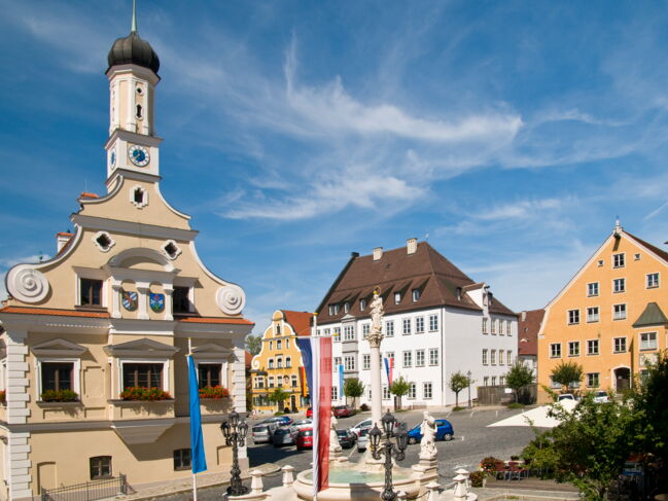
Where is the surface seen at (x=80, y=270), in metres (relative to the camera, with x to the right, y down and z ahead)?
(-10.55, 0.82, 28.14)

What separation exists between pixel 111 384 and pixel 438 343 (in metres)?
35.0

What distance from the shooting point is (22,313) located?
2596 centimetres

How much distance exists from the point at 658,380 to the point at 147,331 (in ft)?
65.2

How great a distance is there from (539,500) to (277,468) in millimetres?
13837

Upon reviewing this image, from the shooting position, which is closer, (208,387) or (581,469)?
(581,469)

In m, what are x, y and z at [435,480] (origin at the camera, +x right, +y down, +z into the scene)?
(3.47, 7.85, 22.81)

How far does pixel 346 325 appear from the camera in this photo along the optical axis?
2608 inches

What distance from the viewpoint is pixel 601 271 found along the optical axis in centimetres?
5152

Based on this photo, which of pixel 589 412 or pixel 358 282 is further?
pixel 358 282

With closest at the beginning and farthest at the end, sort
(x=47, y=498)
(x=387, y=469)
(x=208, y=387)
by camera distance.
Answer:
(x=387, y=469)
(x=47, y=498)
(x=208, y=387)

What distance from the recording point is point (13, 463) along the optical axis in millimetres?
25381

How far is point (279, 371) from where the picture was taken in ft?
239

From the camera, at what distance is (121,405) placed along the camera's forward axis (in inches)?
1080

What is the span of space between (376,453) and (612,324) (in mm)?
33990

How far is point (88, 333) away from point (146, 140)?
9.40m

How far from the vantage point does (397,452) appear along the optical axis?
1880 centimetres

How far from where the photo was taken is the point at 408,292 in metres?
62.2

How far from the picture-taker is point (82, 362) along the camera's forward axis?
90.1ft

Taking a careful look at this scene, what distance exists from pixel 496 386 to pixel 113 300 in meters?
40.5

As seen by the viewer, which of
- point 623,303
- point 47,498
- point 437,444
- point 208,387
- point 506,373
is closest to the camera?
point 47,498

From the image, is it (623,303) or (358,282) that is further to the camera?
(358,282)

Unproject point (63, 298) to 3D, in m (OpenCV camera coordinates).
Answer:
(-11.04, 1.97, 27.55)
